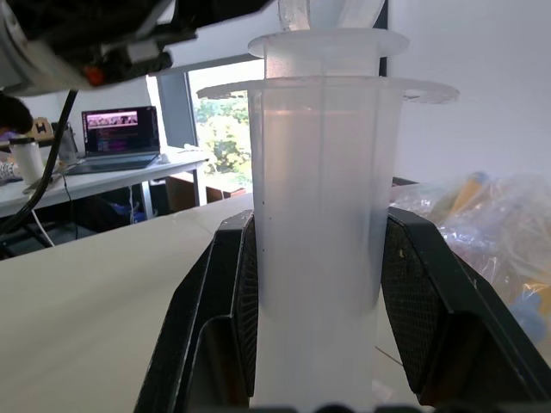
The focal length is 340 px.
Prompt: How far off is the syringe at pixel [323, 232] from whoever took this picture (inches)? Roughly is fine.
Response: About 3 in from the camera.

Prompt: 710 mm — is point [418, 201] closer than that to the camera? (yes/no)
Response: Yes

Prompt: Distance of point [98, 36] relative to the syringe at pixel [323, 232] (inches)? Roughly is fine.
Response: About 5 in.

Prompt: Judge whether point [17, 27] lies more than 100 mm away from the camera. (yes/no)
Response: Yes

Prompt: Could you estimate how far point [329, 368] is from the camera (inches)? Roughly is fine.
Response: The camera is 4 in from point [329, 368].

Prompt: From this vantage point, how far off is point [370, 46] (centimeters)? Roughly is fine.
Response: It's about 7 cm away.

